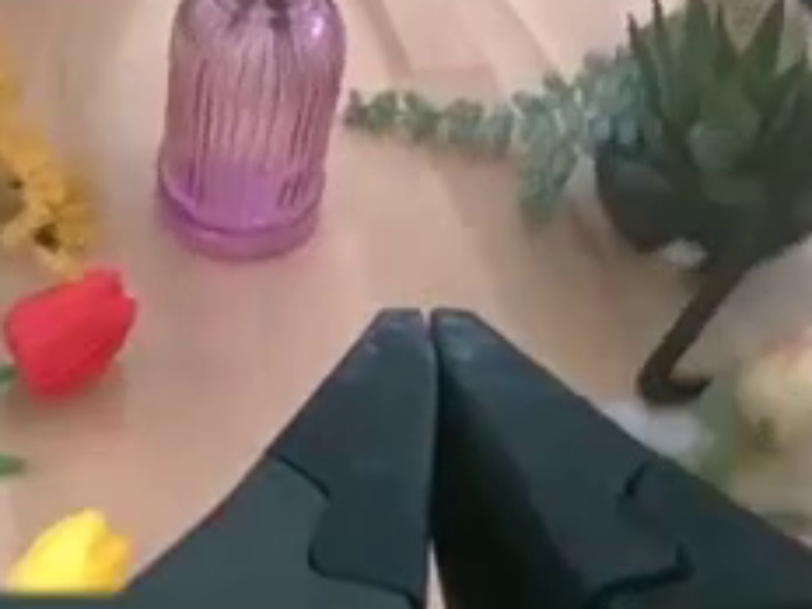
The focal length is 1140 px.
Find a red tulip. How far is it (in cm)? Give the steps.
Position in the image: (75, 327)
Edge pixels: (13, 359), (133, 311)
Span in pixels = sqrt((133 - 13)^2 + (359 - 311)^2) = 129 px
Actual span: about 4.0 cm
Distance from the camera = focal length * actual span / span in pixels = 1140 * 4.0 / 129 = 35.3 cm
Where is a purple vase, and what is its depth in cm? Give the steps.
Position in the image: (250, 99)
Edge pixels: (169, 83), (339, 104)
Span in pixels = sqrt((339 - 169)^2 + (104 - 83)^2) = 171 px
Actual span: about 5.7 cm
Distance from the camera = focal length * actual span / span in pixels = 1140 * 5.7 / 171 = 38.0 cm
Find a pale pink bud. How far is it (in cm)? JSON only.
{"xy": [789, 379], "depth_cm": 39.7}
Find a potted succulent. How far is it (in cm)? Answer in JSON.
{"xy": [708, 131], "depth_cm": 38.2}
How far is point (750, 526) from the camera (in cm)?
6.5
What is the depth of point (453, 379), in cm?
8.8
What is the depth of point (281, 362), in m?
0.40
